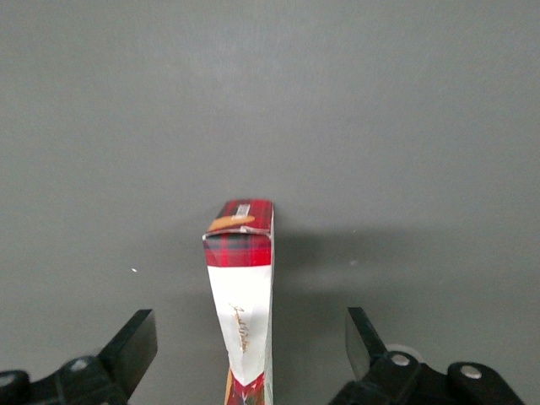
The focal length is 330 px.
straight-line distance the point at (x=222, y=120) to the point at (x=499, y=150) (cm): 23.7
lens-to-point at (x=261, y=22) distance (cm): 26.4
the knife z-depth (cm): No knife in this image.
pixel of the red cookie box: (x=243, y=290)
